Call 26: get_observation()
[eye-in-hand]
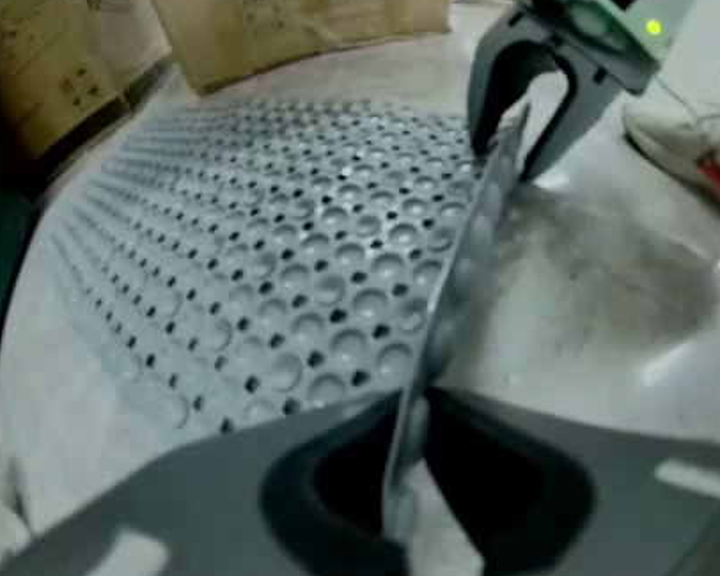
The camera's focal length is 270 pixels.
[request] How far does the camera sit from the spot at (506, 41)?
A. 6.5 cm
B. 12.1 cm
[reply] B. 12.1 cm
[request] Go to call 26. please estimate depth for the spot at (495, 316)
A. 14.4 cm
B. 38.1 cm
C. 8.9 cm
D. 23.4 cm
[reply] A. 14.4 cm
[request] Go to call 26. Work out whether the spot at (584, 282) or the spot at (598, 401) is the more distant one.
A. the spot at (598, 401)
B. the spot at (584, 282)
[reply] B. the spot at (584, 282)
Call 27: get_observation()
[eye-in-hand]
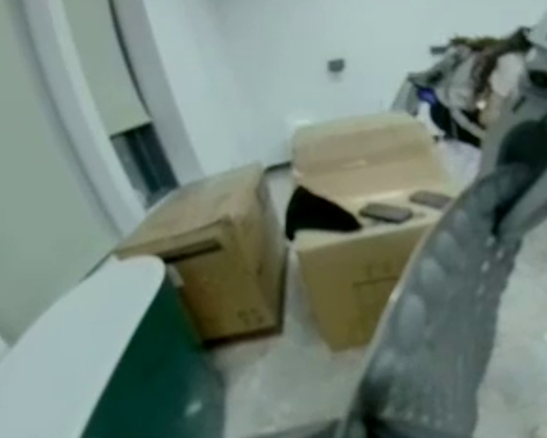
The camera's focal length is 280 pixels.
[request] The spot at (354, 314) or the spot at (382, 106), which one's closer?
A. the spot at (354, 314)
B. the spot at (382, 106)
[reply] A. the spot at (354, 314)
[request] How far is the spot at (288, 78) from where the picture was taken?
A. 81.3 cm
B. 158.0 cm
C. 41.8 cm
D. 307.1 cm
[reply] D. 307.1 cm
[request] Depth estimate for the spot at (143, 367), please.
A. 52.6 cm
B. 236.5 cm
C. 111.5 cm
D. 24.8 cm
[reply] A. 52.6 cm
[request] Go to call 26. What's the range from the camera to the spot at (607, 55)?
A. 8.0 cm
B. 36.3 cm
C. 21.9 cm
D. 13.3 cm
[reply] A. 8.0 cm
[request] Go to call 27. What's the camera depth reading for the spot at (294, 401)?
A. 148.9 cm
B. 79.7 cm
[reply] B. 79.7 cm
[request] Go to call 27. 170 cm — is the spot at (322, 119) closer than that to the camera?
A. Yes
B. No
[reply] B. No
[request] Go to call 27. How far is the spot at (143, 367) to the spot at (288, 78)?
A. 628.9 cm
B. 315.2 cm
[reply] B. 315.2 cm
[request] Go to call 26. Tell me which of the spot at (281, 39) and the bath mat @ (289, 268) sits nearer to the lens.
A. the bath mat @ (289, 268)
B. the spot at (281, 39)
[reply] A. the bath mat @ (289, 268)
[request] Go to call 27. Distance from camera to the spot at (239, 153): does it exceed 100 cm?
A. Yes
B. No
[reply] A. Yes
